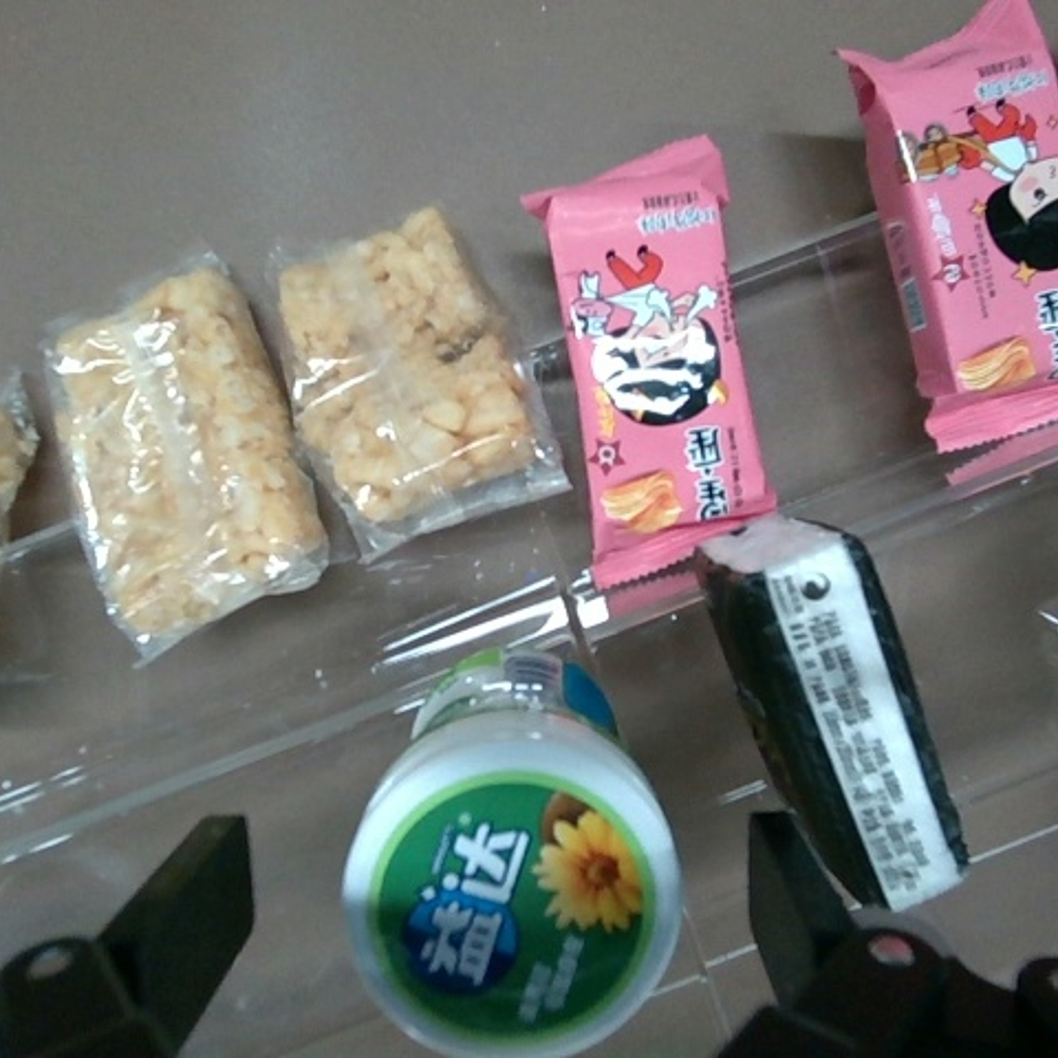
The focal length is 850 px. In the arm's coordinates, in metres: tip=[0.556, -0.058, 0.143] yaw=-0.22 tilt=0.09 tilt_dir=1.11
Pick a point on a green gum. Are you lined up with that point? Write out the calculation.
Green gum: pixel (512, 900)
Spot straight below the gripper: (507, 822)
Error right in the picture ≈ 0.002 m
Error up in the picture ≈ -0.004 m
Picture right, in the arm's axes = (cos(yaw), sin(yaw)) = (cos(-0.22), sin(-0.22)) = (0.976, -0.218)
Picture up, in the arm's axes = (-sin(yaw), cos(yaw)) = (0.218, 0.976)
Move = error right × picture right + error up × picture up = 0.002 × (0.976, -0.218) + (-0.004) × (0.218, 0.976) = (0.001, -0.004) m
Target = tip + move = (0.556, -0.058) + (0.001, -0.004) = (0.557, -0.062) m
Length of the move = √(0.001² + (-0.004)²) = 0.004 m
Lined up (within 0.02 m)? 0.004 < 0.02, so yes
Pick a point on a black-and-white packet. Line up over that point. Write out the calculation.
Black-and-white packet: pixel (832, 710)
Spot straight below the gripper: (507, 822)
Error right in the picture ≈ 0.063 m
Error up in the picture ≈ 0.017 m
Picture right, in the arm's axes = (cos(yaw), sin(yaw)) = (cos(-0.22), sin(-0.22)) = (0.976, -0.218)
Picture up, in the arm's axes = (-sin(yaw), cos(yaw)) = (0.218, 0.976)
Move = error right × picture right + error up × picture up = 0.063 × (0.976, -0.218) + 0.017 × (0.218, 0.976) = (0.065, 0.003) m
Target = tip + move = (0.556, -0.058) + (0.065, 0.003) = (0.621, -0.055) m
Length of the move = √(0.065² + 0.003²) = 0.065 m
Lined up already (within 0.02 m)? 0.065 ≥ 0.02, so no
